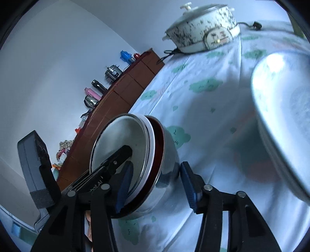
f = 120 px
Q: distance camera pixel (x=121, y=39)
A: about 6.3 ft
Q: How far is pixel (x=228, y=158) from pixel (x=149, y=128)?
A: about 0.3 ft
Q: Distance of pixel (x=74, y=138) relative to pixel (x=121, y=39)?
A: about 7.4 ft
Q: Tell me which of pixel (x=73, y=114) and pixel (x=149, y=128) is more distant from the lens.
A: pixel (x=73, y=114)
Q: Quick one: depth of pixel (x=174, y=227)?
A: about 0.3 ft
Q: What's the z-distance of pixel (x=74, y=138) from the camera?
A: about 5.6 ft
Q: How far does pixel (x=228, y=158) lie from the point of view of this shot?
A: about 0.4 ft
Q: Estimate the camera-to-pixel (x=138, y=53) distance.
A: about 6.7 ft
